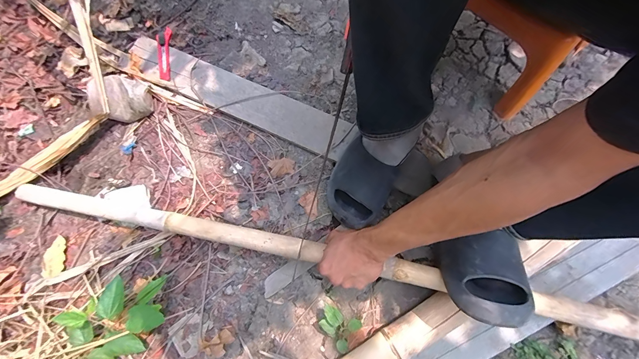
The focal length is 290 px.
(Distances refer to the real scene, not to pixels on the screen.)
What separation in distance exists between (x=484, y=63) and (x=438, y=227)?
52.7 cm

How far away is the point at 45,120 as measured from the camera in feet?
2.128

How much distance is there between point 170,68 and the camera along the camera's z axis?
661 mm

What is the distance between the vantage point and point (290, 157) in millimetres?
625

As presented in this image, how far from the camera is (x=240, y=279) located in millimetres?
553

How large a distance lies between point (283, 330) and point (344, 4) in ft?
2.557

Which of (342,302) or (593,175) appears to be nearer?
(593,175)

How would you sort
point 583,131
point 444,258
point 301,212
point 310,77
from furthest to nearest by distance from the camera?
1. point 310,77
2. point 301,212
3. point 444,258
4. point 583,131

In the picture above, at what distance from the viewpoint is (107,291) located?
46.1 centimetres

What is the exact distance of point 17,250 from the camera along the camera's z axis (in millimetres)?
551

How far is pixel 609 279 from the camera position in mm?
519

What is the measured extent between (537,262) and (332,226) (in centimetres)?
37.3

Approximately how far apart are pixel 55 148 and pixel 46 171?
2.09 inches

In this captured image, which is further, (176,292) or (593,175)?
(176,292)

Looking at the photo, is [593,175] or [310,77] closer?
[593,175]

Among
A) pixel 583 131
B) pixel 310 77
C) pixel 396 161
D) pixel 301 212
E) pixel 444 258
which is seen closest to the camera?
pixel 583 131

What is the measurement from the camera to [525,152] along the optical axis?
28.1cm

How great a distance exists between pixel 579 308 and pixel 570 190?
0.313 meters

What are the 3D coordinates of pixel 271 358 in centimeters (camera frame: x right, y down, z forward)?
(-8.3, 31.1, 49.6)

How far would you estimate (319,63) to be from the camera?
2.277ft

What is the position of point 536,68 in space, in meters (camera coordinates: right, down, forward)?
(0.404, -0.208, 0.532)

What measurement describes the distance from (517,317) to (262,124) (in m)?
0.551

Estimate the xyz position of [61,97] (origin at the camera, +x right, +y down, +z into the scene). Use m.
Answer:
(-0.590, -0.187, 0.654)
